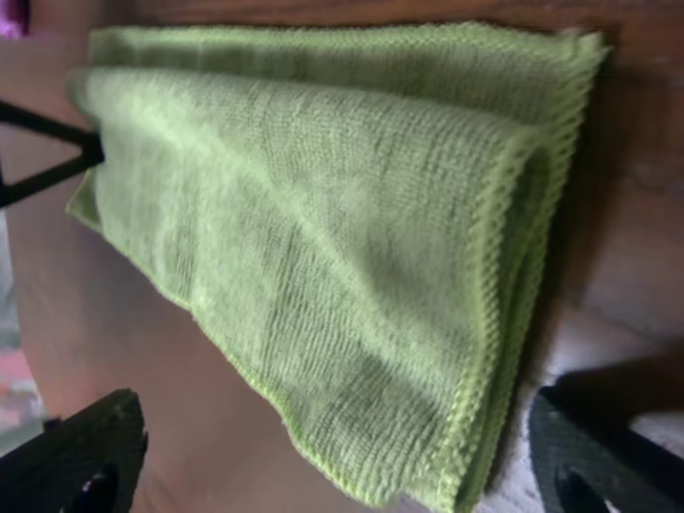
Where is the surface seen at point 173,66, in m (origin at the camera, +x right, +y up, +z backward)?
(-0.075, 0.084, -0.201)

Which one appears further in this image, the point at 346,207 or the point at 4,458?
the point at 346,207

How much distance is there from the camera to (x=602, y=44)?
0.259ft

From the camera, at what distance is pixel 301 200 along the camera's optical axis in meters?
0.125

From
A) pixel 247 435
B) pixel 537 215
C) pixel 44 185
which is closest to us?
pixel 537 215

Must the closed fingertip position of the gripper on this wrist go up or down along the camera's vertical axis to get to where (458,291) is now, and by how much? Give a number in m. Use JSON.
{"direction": "up", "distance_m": 0.027}

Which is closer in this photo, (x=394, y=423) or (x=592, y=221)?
(x=592, y=221)

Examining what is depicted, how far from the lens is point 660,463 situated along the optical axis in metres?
0.064

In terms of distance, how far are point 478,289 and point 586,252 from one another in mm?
21

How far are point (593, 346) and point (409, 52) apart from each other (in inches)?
2.96

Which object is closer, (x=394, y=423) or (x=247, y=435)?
(x=394, y=423)

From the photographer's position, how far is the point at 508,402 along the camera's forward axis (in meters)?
0.101

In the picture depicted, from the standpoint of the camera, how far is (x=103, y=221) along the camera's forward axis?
279 mm

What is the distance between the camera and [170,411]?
0.272 m

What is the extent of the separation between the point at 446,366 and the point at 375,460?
0.101 feet

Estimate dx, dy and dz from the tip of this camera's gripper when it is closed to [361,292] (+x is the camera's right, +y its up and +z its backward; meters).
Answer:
(0.007, 0.025, -0.022)

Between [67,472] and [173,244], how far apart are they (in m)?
0.144

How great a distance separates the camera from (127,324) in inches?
12.41

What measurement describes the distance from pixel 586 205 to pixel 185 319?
0.198m

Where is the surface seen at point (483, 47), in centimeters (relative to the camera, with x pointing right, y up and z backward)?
(2.9, 4.3, -9.5)

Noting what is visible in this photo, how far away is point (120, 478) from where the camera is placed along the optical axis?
0.277 ft

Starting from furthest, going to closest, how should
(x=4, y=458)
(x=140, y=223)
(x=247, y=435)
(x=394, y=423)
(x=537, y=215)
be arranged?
(x=140, y=223) → (x=247, y=435) → (x=394, y=423) → (x=537, y=215) → (x=4, y=458)

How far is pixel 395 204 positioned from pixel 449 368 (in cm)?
3.7

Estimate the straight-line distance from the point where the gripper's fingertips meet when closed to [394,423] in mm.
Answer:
22

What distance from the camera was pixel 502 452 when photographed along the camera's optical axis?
10.5 cm

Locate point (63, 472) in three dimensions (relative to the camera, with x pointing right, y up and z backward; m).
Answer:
(-0.042, -0.032, -0.068)

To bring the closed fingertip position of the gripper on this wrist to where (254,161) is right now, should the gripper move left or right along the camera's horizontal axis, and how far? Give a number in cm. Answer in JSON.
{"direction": "left", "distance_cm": 2.4}
